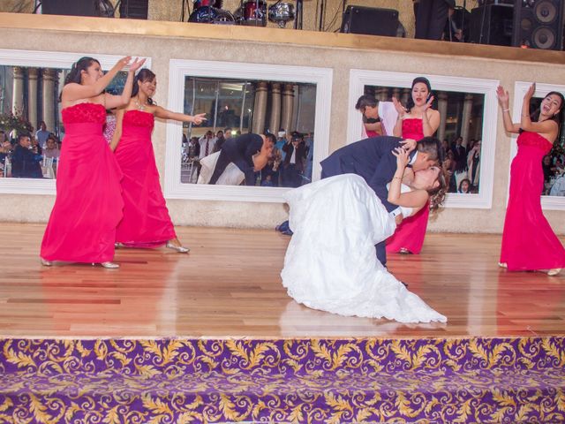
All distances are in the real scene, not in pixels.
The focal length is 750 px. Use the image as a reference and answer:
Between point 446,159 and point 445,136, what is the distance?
0.84 feet

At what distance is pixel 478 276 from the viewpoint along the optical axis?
5.80 meters

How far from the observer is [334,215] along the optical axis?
4.49 metres

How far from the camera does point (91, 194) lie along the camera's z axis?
5285 mm

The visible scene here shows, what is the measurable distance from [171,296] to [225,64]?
3.84m

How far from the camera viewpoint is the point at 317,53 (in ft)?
26.1

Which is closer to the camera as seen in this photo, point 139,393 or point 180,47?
point 139,393

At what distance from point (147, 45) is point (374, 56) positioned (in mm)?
2408

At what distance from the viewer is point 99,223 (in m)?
5.30

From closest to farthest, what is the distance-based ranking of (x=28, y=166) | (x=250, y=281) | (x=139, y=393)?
(x=139, y=393)
(x=250, y=281)
(x=28, y=166)

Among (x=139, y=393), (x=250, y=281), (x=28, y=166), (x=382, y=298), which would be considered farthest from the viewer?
(x=28, y=166)

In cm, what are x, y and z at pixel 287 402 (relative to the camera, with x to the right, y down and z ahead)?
(2, 86, 338)

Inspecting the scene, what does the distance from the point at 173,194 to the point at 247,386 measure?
181 inches

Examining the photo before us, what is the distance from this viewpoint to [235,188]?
7953 millimetres

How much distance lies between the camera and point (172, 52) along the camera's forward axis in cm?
773

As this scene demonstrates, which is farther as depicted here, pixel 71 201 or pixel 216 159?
pixel 216 159

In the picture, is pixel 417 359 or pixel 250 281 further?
pixel 250 281

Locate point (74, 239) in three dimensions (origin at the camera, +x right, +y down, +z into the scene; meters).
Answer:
(-1.47, 0.20, 5.29)

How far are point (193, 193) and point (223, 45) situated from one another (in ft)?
5.18

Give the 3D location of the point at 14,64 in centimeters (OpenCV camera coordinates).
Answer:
(-269, -147, 748)

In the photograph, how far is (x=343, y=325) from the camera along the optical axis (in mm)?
4027

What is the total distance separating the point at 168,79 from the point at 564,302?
4585 mm

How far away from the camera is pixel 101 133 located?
5.43m
